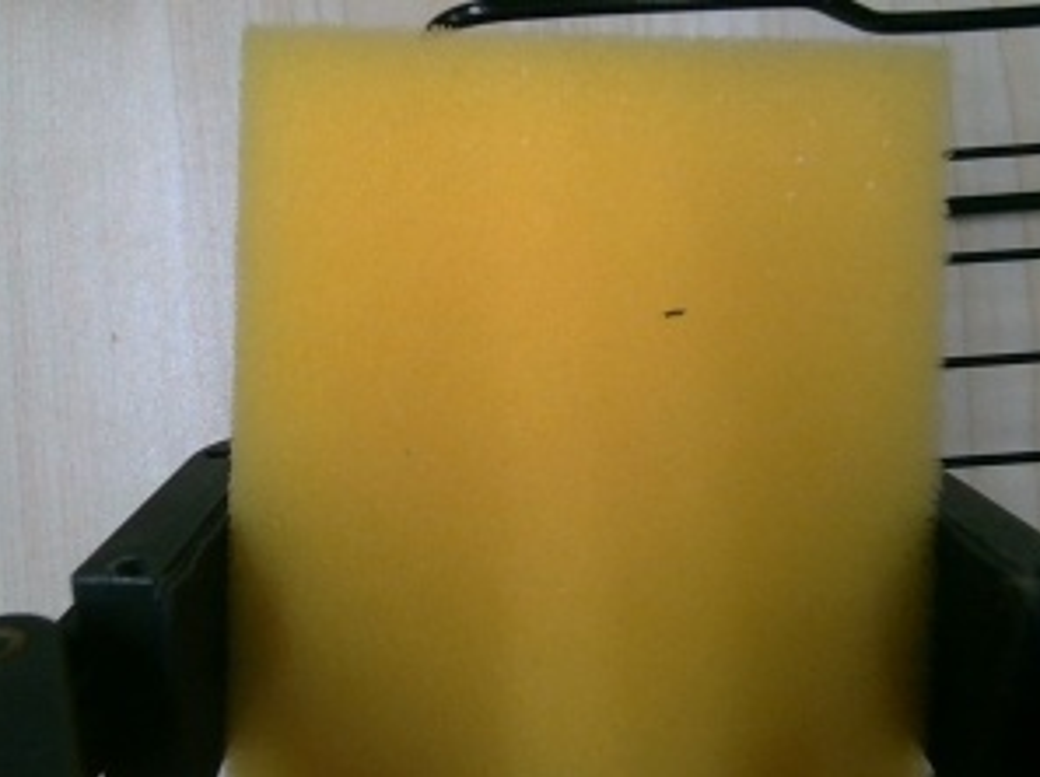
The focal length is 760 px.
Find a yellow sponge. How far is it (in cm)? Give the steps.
Position in the image: (590, 435)
Endpoints: (236, 432), (929, 451)
Apparent size = √((929 - 236)² + (451 - 432)²) = 693 px
Actual size ≈ 6.7 cm
Depth = focal length × actual size / apparent size = 760 × 6.7 / 693 = 7.3 cm
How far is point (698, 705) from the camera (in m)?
0.07
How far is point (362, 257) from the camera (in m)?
0.07
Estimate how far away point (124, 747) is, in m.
0.07
